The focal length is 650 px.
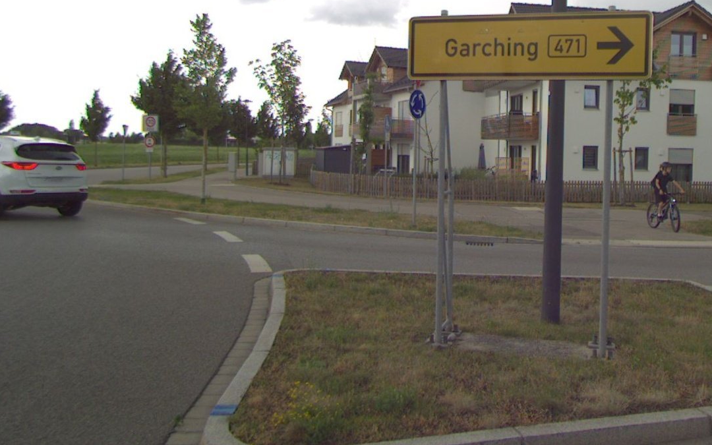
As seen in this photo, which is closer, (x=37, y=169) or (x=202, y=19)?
(x=37, y=169)

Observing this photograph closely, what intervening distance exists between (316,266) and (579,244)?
210 inches

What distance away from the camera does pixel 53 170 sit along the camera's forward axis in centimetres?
1352

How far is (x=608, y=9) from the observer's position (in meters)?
4.20

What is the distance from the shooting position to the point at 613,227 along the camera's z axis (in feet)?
46.5

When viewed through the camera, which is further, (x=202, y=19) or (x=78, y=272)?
(x=202, y=19)

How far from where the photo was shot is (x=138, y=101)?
119 feet

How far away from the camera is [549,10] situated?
14.3ft

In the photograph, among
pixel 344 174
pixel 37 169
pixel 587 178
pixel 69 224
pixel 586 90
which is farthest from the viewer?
pixel 344 174

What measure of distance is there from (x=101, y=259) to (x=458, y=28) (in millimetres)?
5807

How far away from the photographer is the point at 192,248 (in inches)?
377

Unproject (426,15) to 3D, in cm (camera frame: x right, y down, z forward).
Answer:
(52, -146, 465)

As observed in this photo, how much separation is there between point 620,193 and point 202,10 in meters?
18.5

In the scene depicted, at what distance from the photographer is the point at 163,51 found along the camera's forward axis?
120 feet

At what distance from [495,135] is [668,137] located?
493 inches

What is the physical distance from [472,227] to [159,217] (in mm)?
6422

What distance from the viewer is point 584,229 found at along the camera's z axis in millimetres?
13686

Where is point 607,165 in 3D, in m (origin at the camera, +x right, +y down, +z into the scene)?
(12.53, -2.67, 31.02)

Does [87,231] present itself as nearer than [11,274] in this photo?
No

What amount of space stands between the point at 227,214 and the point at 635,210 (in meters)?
12.2

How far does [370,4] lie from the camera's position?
4.57m

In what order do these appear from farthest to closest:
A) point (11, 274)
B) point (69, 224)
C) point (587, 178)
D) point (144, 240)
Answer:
point (587, 178), point (69, 224), point (144, 240), point (11, 274)

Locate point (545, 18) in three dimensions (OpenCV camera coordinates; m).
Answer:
(1.33, -1.38, 4.35)
